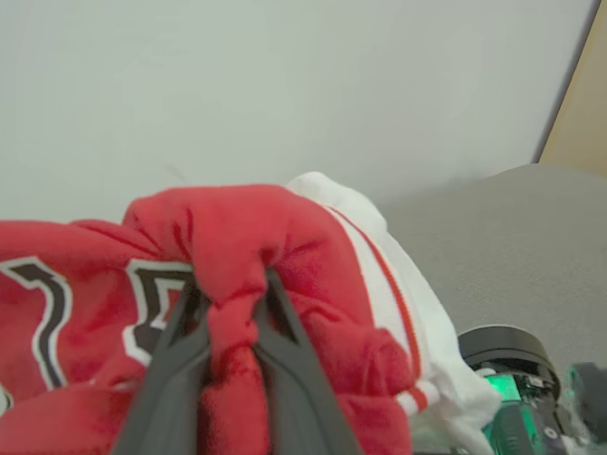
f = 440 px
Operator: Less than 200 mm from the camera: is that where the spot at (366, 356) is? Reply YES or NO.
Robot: YES.
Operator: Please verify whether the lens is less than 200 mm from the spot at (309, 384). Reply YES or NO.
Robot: YES.
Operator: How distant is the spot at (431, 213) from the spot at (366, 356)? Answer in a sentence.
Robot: It's about 799 mm.
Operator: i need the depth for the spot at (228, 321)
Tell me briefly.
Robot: Roughly 85 mm.
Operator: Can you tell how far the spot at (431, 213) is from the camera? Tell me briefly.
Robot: Approximately 863 mm.
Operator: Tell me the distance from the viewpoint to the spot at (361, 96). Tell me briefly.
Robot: Looks like 882 mm.
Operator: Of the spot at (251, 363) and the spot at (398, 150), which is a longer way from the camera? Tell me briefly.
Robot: The spot at (398, 150), by depth.
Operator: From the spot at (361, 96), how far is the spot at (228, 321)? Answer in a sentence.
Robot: It comes to 849 mm.
